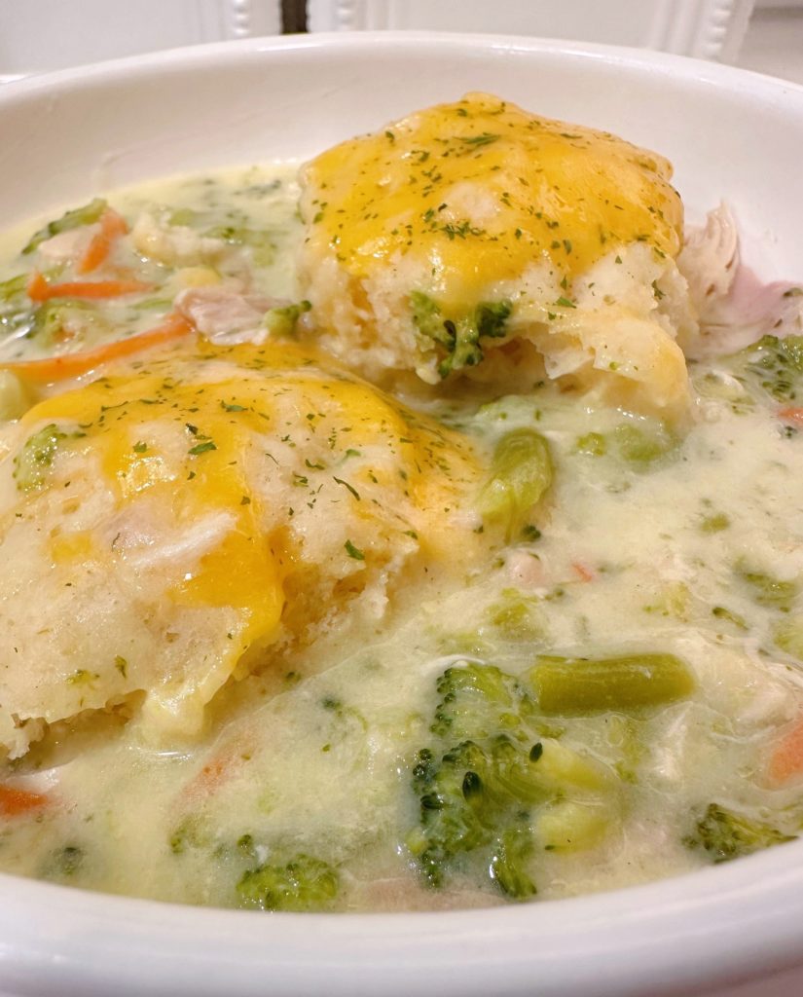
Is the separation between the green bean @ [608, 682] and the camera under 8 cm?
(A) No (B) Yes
A
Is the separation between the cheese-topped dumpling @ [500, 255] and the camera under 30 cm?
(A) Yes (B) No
A
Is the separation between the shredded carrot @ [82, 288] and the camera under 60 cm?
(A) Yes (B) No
A
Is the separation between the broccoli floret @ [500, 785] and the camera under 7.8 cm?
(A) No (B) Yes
A
